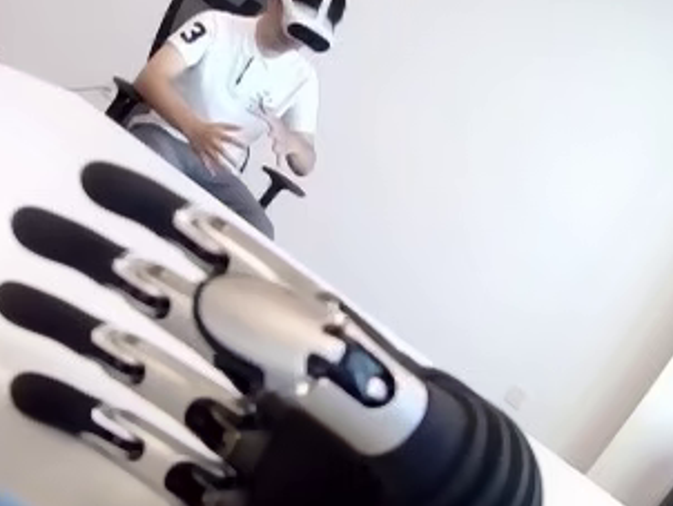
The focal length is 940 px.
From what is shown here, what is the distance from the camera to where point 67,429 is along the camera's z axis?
25.2 centimetres

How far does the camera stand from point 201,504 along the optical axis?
0.25 meters

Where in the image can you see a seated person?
[232, 90]

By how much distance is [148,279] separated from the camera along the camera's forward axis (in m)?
0.23

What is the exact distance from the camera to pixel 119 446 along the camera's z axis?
252mm
